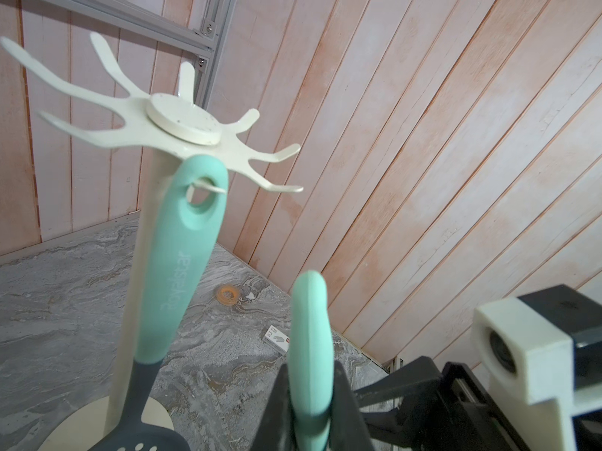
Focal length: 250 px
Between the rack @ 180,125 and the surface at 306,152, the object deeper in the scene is the surface at 306,152.
